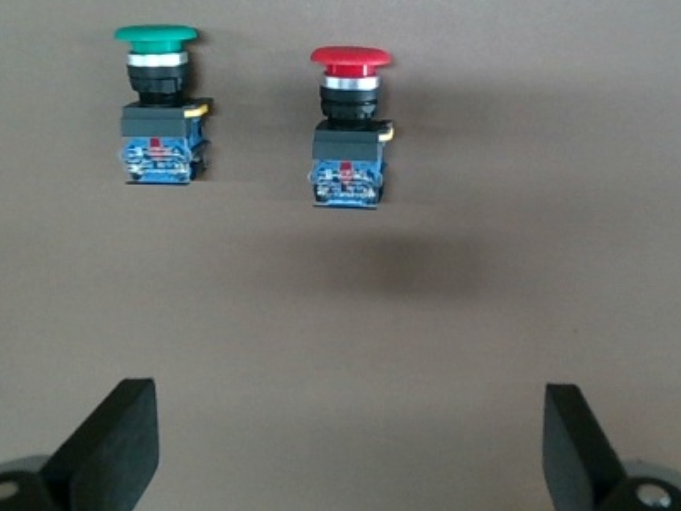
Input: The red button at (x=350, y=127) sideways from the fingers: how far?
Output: Left by 1.2 cm.
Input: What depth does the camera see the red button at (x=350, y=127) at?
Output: 32.6 cm.
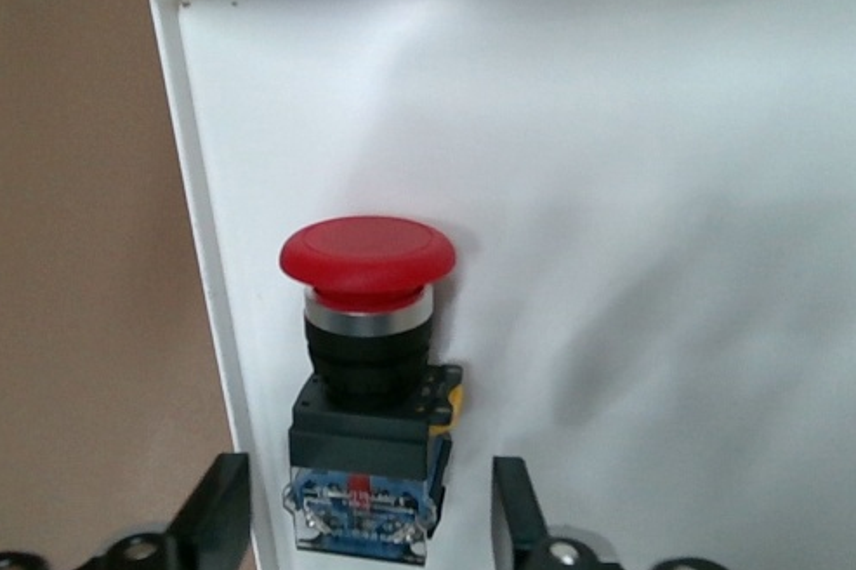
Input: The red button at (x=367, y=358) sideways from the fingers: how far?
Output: Left by 0.3 cm.
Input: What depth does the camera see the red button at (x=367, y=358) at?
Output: 18.1 cm.
